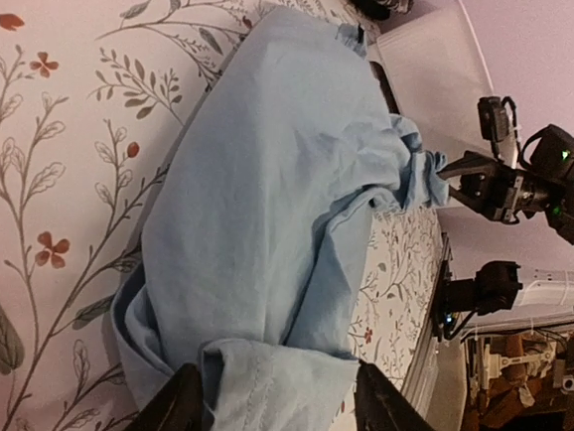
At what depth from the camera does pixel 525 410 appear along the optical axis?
3.290 m

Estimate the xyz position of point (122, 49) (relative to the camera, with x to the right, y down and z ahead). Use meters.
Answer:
(-0.079, -0.080, 0.137)

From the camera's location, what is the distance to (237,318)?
11.7 centimetres

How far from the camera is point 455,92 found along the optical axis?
426mm

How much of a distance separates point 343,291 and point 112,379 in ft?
0.415

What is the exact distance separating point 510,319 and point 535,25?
2.339ft

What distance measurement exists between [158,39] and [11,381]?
172 millimetres

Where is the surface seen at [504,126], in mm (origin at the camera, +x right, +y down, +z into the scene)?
(264, -106, 342)

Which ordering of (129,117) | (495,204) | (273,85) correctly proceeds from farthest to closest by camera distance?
(495,204) → (273,85) → (129,117)

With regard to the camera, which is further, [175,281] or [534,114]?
[534,114]

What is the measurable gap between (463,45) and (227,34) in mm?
353

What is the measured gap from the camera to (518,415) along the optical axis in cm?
334.3

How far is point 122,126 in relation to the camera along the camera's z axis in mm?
134

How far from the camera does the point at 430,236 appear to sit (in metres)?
0.595

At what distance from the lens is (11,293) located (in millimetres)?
86

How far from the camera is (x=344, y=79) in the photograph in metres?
0.237

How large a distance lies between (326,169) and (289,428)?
0.146 m

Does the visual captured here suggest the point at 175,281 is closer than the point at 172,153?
Yes

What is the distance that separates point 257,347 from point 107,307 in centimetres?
6.1

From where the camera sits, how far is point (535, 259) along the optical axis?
2.253 ft

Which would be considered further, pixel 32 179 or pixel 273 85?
pixel 273 85

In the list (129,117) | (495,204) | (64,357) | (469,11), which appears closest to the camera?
(64,357)

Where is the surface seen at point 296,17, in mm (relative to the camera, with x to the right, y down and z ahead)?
(8, -157, 237)
